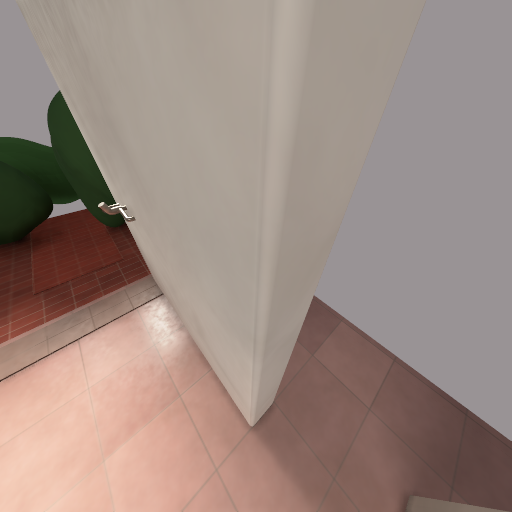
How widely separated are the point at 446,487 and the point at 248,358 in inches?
60.21

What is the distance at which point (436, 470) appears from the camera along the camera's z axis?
1.06 m

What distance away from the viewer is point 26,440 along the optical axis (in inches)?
43.26

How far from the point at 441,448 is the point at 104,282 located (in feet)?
9.74

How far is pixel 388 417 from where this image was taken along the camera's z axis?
1.22 m

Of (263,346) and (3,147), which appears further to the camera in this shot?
(3,147)

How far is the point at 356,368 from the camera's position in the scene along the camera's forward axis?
4.711ft

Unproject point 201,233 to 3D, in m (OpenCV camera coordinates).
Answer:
(-0.100, -0.041, 0.344)

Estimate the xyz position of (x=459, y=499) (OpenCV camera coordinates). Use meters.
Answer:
(1.063, 1.272, 0.983)

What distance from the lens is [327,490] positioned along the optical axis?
3.257 feet

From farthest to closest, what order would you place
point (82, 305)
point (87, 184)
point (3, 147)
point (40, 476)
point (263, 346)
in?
1. point (3, 147)
2. point (87, 184)
3. point (82, 305)
4. point (40, 476)
5. point (263, 346)

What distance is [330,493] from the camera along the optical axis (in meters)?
0.99

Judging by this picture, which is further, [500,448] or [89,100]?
[500,448]

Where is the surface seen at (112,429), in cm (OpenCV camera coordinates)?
(-87.2, 105.5, 114.4)

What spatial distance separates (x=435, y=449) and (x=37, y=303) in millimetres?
3274

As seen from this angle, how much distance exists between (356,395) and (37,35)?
2519mm

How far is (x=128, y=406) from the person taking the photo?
4.028ft

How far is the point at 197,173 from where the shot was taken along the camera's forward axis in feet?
0.84

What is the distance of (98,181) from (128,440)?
94.23 inches

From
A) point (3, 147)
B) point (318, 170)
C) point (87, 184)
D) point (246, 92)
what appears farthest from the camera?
point (3, 147)

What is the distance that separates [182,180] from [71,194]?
3999 millimetres

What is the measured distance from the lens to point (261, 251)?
8.84 inches

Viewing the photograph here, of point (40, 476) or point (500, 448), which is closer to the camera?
point (40, 476)
